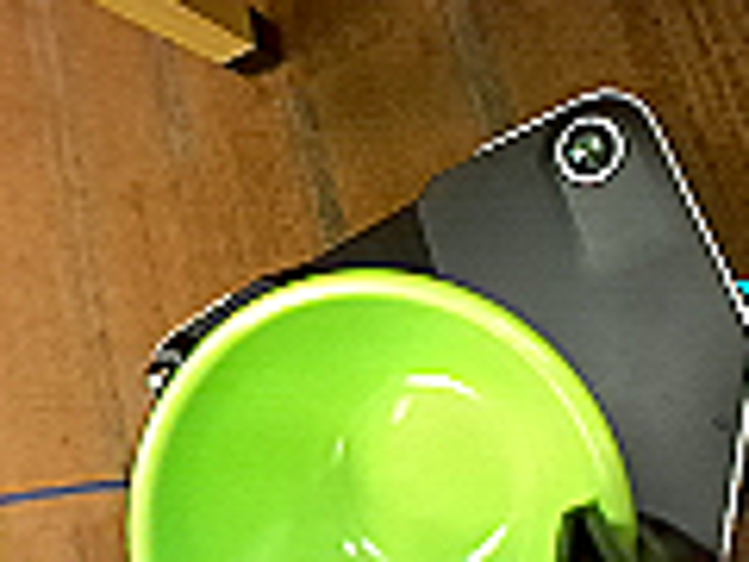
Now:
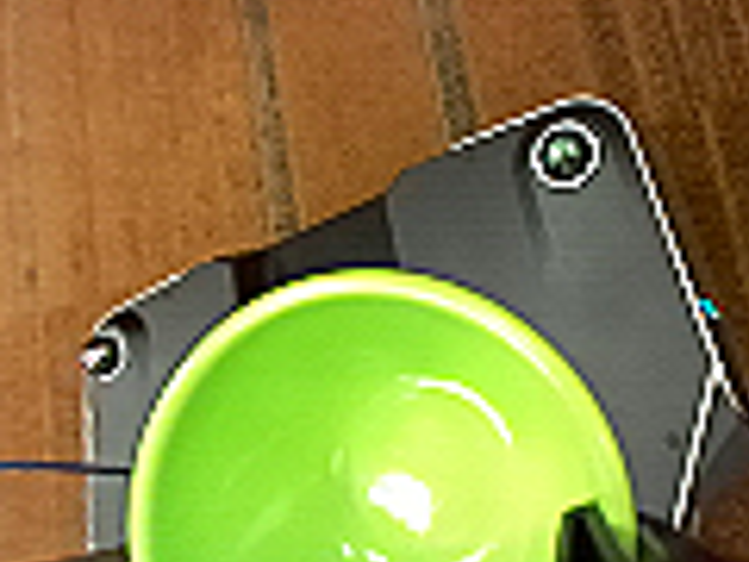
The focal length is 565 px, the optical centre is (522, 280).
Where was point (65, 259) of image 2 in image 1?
hidden
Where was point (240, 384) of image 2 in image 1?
moved
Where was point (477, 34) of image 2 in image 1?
hidden
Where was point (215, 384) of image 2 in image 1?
on the gripper
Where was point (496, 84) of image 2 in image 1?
hidden
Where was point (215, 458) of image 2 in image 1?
moved
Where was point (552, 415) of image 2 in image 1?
moved
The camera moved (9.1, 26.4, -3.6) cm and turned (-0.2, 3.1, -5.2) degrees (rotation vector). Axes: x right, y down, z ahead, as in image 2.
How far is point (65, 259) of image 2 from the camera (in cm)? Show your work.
Same point in image 1: hidden, so can't triangulate
Depth by eye ≈ 103.6 cm
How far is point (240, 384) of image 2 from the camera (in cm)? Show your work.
Same point in image 1: it moved, so can't triangulate
Depth by eye ≈ 15.9 cm
